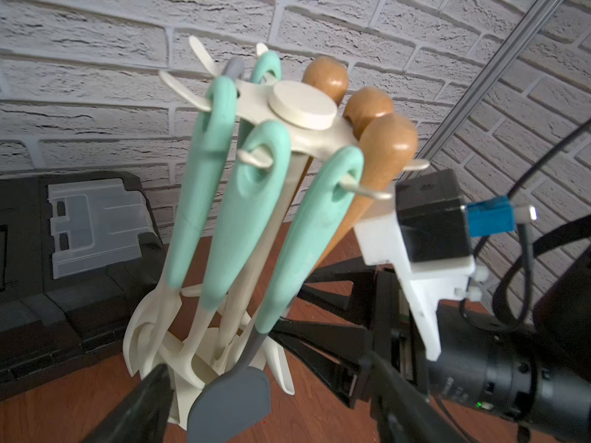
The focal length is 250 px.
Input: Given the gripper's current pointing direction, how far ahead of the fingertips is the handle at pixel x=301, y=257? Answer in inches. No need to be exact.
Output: 1in
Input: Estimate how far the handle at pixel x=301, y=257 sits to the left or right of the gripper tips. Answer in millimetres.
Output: right by 12mm
